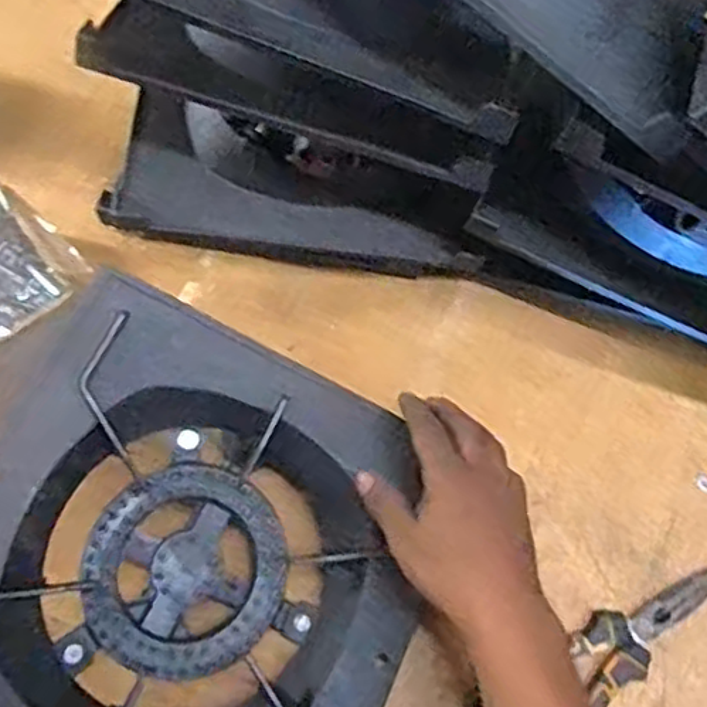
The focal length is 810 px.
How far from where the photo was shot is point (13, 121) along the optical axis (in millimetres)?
806

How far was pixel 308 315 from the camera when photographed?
69.5cm

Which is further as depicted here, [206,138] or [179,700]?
[206,138]

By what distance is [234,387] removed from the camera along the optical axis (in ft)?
1.837

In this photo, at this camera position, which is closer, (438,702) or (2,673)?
(2,673)

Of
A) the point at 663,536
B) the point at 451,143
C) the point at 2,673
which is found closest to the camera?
the point at 2,673

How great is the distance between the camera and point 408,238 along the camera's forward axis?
2.181ft

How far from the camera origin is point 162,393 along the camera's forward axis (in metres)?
0.553

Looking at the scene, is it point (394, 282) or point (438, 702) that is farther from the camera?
point (394, 282)

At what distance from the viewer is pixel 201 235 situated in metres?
0.659

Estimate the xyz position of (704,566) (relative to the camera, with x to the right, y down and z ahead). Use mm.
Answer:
(253, 150, 595)

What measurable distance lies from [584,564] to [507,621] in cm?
16.4

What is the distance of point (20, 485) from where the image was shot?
51.7cm

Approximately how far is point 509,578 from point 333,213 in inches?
12.39

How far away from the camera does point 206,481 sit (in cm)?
57.9

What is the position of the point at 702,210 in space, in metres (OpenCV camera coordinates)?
(0.233, -0.096, 0.525)

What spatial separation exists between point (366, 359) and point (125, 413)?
0.213 meters

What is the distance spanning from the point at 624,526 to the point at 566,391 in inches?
4.43

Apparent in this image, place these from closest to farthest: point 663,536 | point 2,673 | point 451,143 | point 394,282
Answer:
point 2,673, point 451,143, point 663,536, point 394,282

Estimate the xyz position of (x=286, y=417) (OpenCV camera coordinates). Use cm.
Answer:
(-4.4, 4.0, 56.0)

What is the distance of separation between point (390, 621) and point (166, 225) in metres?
0.335

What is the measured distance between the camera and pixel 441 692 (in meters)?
0.587

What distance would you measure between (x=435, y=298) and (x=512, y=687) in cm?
33.4
